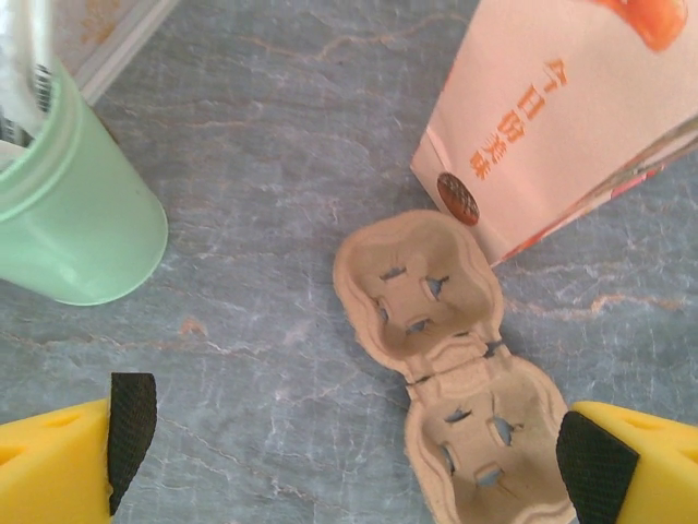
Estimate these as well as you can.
Query: For a robot that picked up the mint cup located at (x=83, y=226), which way would it carry it to reach the brown pulp cup carrier located at (x=416, y=283), left or right in the frame?
Result: Right
Query: Depth relative to the camera, the brown pulp cup carrier located at (x=416, y=283) vs the mint cup located at (x=83, y=226): closer or farther?
Result: Farther
